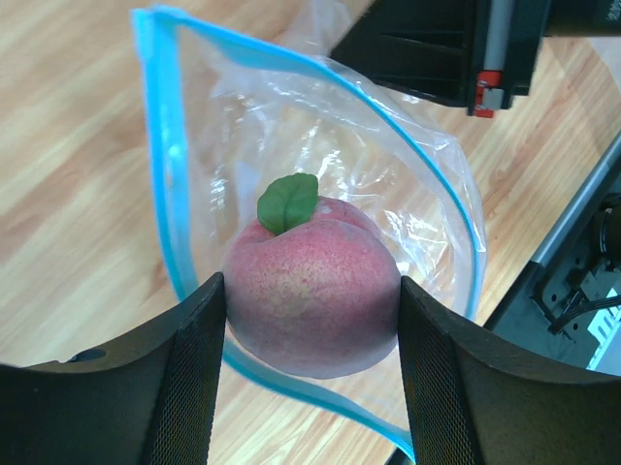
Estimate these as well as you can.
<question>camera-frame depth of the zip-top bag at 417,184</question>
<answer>0.258 m.</answer>
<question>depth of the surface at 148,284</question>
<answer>0.196 m.</answer>
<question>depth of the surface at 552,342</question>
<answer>0.319 m.</answer>
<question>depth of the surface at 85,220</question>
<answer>0.182 m.</answer>
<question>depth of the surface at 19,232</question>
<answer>0.172 m.</answer>
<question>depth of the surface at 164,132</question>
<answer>0.192 m.</answer>
